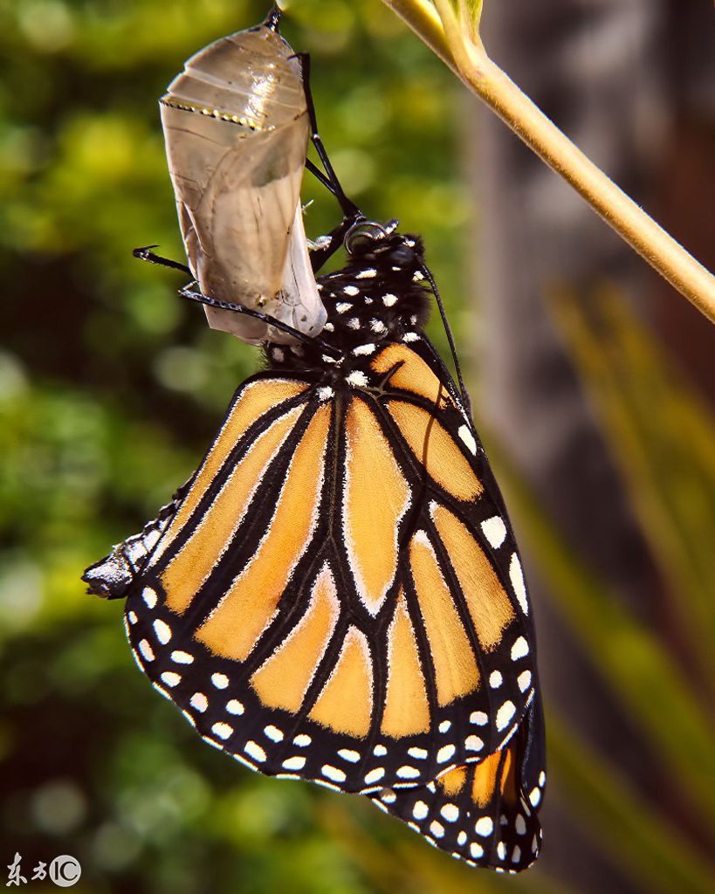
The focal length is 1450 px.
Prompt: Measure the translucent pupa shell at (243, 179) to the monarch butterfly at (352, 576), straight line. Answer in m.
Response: 0.054 m

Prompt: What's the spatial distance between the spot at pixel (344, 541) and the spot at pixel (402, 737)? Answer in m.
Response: 0.021 m

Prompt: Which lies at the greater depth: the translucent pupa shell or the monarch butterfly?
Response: The monarch butterfly

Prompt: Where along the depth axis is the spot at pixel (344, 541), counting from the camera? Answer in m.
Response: 0.142 m

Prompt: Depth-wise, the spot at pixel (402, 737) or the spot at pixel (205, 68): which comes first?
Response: The spot at pixel (205, 68)

